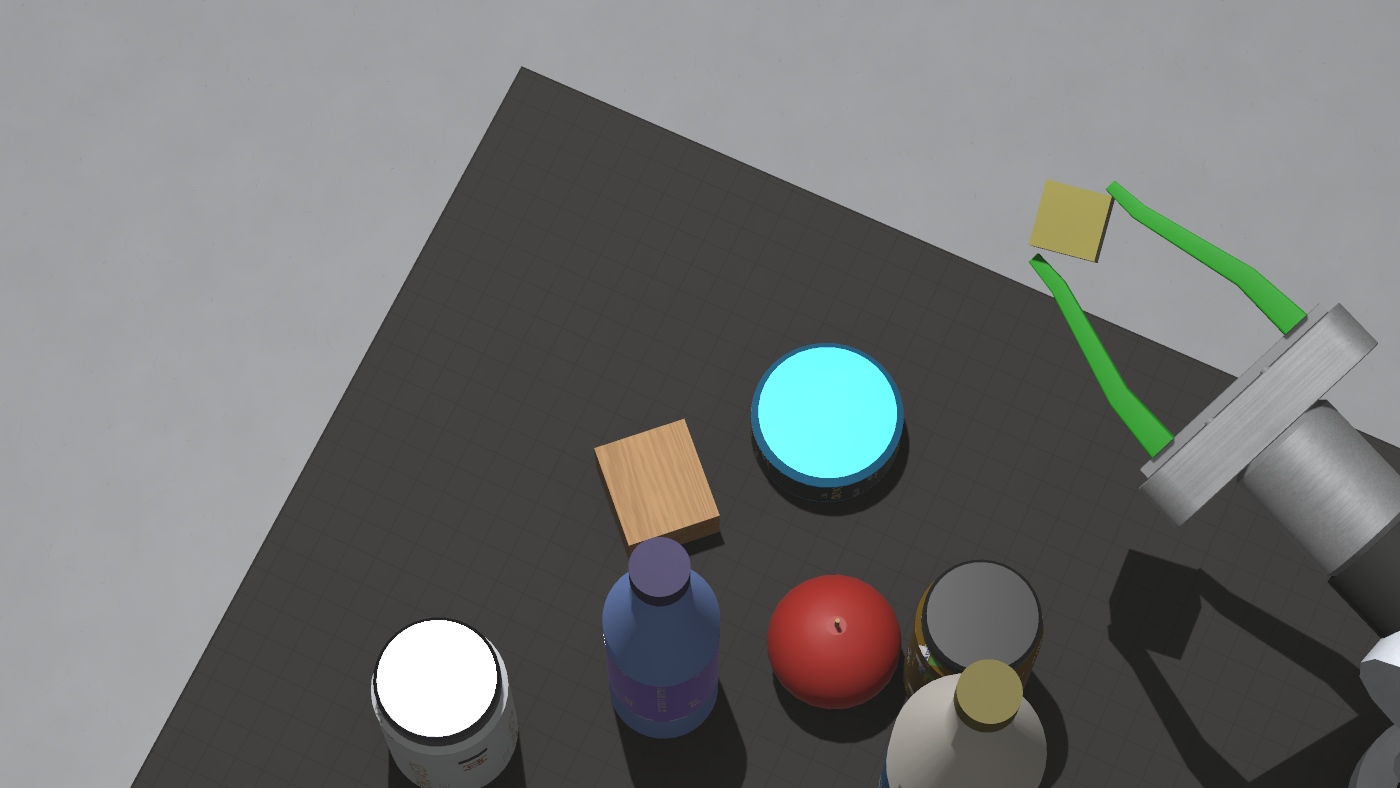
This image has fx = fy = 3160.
**Question:** What depth does the camera see the jar near (444, 704) at in feet? Round it.
**Answer:** In camera coordinates, the jar near (444, 704) has a depth of 5 feet.

**Question:** How far back from the lens is the can near (826, 422) in feet? Round it.
**Answer:** The distance from the camera to the can near (826, 422) is 6 feet.

**Question:** From the camera, how far is the block near (657, 486) in feet? Round it.
**Answer:** The z-distance from the camera to the block near (657, 486) is 6 feet.

**Question:** How far is the jar near (444, 704) from the can near (826, 422) in feet? Round it.
**Answer:** distance from the jar near (444, 704) to the can near (826, 422) is roughly 1 foot

**Question:** check: width of the can near (826, 422) < 0.11 feet? Reply YES or NO.
**Answer:** NO

